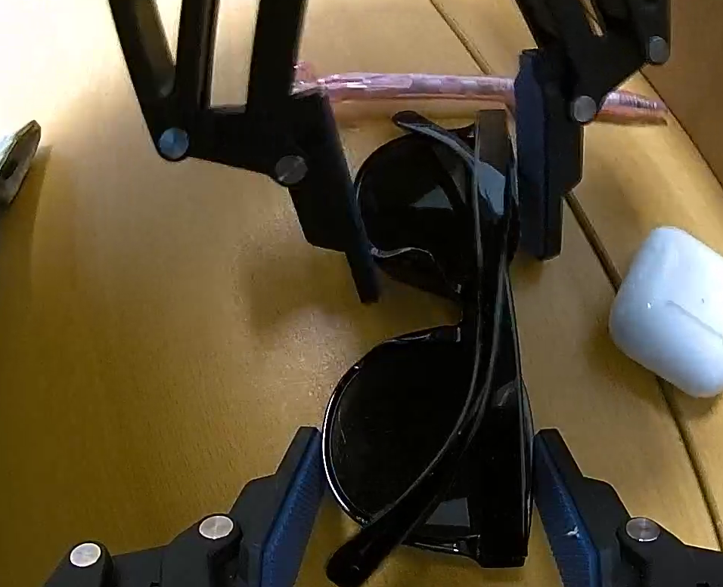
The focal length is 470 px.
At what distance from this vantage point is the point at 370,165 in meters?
0.153

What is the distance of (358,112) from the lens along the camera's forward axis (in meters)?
0.180

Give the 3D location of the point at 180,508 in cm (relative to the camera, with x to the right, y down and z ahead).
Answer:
(-6.0, 6.7, 13.0)

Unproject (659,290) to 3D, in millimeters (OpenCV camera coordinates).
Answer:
(86, -2, 115)

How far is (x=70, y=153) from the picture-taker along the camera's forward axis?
0.200 m

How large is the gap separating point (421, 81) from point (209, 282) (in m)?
0.112

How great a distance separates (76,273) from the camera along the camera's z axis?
170 millimetres

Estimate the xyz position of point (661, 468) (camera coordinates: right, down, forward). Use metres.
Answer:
(0.088, 0.053, 0.111)

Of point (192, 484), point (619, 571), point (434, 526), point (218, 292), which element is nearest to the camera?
point (619, 571)

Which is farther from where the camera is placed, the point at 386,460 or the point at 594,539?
the point at 386,460

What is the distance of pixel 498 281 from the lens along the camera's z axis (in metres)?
0.119

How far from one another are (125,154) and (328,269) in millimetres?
120

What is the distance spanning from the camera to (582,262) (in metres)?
0.141

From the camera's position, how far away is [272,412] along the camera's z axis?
13.5cm

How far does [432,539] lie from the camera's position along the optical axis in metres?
0.111

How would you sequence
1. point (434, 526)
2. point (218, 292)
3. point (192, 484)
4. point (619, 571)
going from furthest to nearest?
point (218, 292)
point (192, 484)
point (434, 526)
point (619, 571)

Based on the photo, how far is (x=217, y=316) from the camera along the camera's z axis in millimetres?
149

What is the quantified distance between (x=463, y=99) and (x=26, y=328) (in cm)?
21.2

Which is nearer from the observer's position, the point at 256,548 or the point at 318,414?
the point at 256,548

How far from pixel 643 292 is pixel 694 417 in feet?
0.149

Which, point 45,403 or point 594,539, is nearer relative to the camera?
point 594,539

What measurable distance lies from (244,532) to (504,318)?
0.081 m
